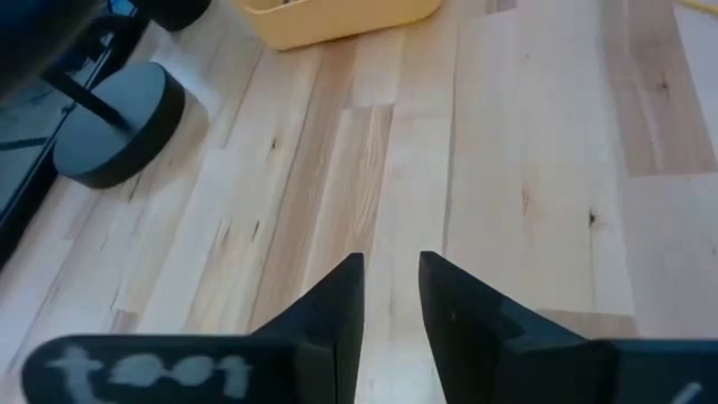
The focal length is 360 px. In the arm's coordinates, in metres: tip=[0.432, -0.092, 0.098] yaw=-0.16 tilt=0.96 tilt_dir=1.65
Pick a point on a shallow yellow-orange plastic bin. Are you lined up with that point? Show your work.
Shallow yellow-orange plastic bin: pixel (300, 23)
Where the gripper would land if it went straight down: (444, 341)
Offset right in the image ~ -0.087 m
Offset up in the image ~ 0.271 m
Image right, in the arm's axes = (cos(yaw), sin(yaw)) = (cos(-0.16), sin(-0.16)) = (0.987, -0.159)
Image up, in the arm's axes = (-sin(yaw), cos(yaw)) = (0.159, 0.987)
Move = offset right * image right + offset up * image up = -0.087 * (0.987, -0.159) + 0.271 * (0.159, 0.987) = (-0.043, 0.281) m
New position = tip + move = (0.432, -0.092) + (-0.043, 0.281) = (0.389, 0.189) m
Length of the move = sqrt((-0.043)**2 + 0.281**2) = 0.284 m
Lined up (within 0.02 m)? 0.284 >= 0.02, so no
